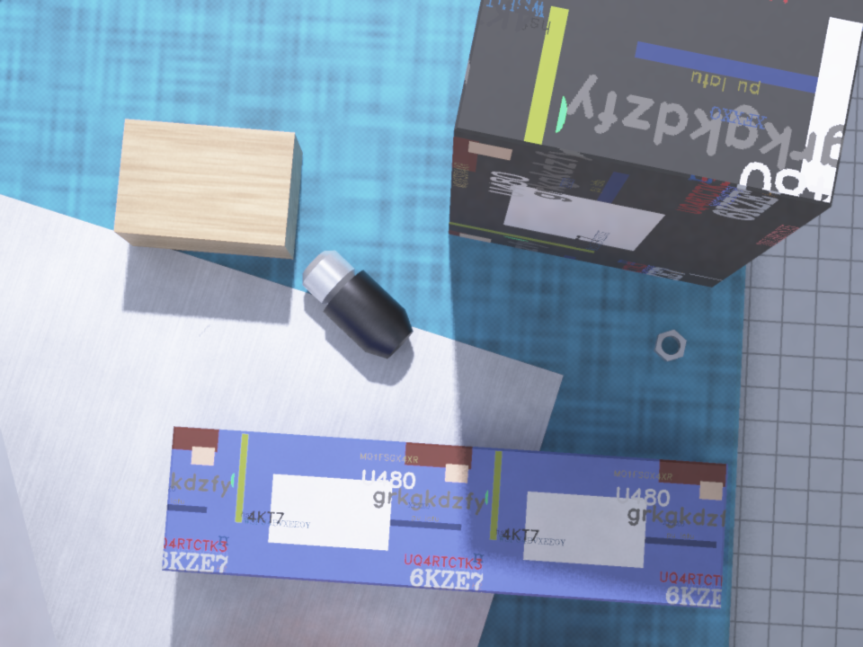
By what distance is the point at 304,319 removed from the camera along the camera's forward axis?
0.580m

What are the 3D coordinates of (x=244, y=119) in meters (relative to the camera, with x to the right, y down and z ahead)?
(-0.066, -0.071, 0.587)

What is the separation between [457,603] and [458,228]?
0.127m

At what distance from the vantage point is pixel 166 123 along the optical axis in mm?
551

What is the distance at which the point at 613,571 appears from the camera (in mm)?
534

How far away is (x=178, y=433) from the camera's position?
53.8cm

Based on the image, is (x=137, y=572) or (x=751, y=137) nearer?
(x=751, y=137)

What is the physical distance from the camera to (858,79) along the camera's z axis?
4.774ft

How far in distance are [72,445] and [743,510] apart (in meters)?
0.938

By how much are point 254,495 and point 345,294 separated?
0.074 m

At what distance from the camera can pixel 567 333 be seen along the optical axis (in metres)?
0.580

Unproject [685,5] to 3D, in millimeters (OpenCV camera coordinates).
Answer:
(62, -78, 409)

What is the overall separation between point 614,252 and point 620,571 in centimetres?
10.3

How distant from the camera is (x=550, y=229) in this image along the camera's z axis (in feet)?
1.729

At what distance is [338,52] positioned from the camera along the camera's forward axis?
589mm

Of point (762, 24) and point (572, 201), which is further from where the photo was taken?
point (572, 201)

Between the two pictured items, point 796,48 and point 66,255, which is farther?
point 66,255
